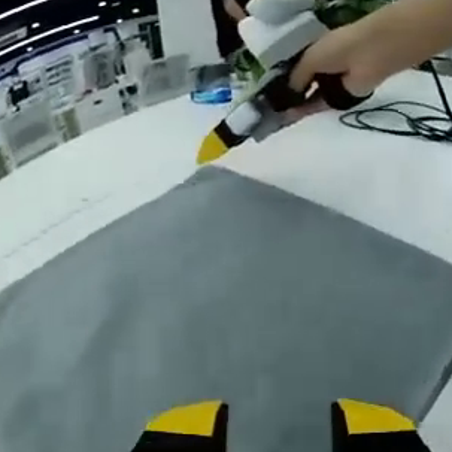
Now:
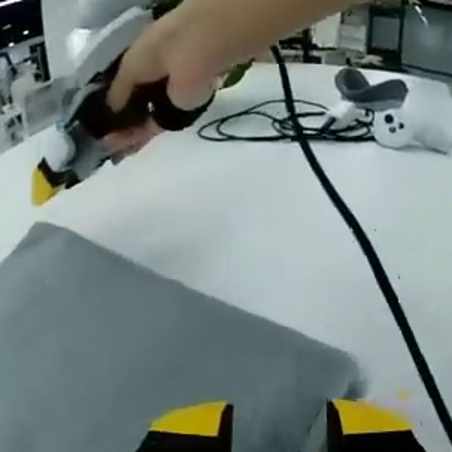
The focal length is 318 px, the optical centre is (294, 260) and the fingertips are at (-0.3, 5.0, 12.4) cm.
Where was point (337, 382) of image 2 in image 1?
out of view
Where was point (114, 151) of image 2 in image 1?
[288, 122]
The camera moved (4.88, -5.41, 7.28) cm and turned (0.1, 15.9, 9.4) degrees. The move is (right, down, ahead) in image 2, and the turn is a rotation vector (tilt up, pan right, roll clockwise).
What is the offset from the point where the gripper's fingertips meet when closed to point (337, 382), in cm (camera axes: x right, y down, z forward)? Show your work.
In image 1: out of view, so can't triangulate
Depth ≈ 17.3 cm
Right of the camera ≈ 2.5 cm
Down from the camera ≈ 7.1 cm
Offset = (right, down, depth) − fingertips = (2.5, 7.1, 17.3) − (-0.3, 5.0, 12.4) = (2.8, 2.1, 4.9) cm
Between the fingers? no
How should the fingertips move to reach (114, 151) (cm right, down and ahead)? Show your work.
In image 1: (288, 122)
Lens distortion: too large to triangulate
Depth ≈ 20.3 cm
Right of the camera ≈ -13.7 cm
Down from the camera ≈ -8.3 cm
Offset = (right, down, depth) − fingertips = (-13.7, -8.3, 20.3) − (-0.3, 5.0, 12.4) = (-13.4, -13.3, 7.9) cm
Between the fingers? no
